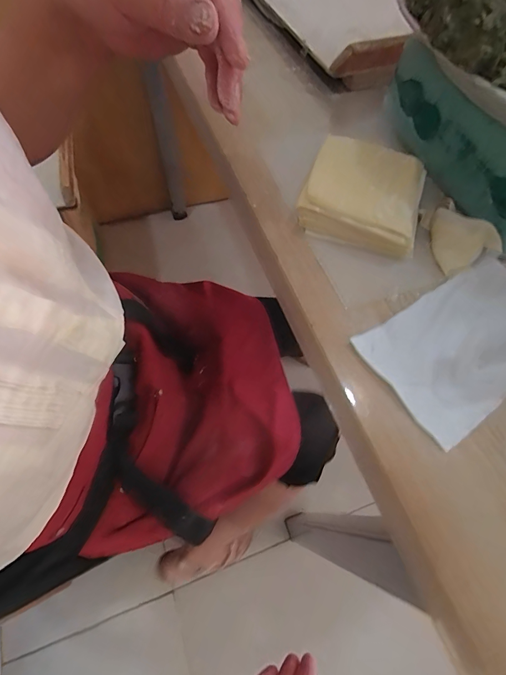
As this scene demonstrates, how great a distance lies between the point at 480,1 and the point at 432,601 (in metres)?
0.364

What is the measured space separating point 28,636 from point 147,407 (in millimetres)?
779

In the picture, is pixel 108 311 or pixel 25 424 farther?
pixel 108 311

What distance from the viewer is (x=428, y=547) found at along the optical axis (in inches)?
7.64

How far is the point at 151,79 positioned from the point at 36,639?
1.325 meters

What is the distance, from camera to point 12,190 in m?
0.193

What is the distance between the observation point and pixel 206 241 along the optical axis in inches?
49.73

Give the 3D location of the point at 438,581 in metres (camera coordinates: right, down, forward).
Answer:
(0.103, 0.136, 0.188)

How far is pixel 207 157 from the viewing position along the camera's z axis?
1.038 meters

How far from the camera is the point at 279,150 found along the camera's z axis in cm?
34.7

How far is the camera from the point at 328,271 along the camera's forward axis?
282mm

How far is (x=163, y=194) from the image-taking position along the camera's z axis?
1.153 metres

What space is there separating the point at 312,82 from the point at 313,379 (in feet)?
1.330

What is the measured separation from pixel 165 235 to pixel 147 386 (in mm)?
1045

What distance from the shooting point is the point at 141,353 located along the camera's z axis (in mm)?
352

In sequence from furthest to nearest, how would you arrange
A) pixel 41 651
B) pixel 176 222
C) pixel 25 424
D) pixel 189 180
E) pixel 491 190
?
pixel 176 222, pixel 189 180, pixel 41 651, pixel 491 190, pixel 25 424

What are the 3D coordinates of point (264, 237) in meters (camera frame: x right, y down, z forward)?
(0.010, -0.089, 0.298)

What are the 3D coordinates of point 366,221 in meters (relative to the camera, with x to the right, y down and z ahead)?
(0.091, -0.093, 0.271)

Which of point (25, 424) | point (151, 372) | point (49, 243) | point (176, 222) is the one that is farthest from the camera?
point (176, 222)

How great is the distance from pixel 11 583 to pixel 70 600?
47.0 cm

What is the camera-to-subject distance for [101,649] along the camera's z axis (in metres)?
0.731

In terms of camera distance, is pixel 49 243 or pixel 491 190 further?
pixel 491 190

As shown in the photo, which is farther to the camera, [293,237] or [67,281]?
[293,237]
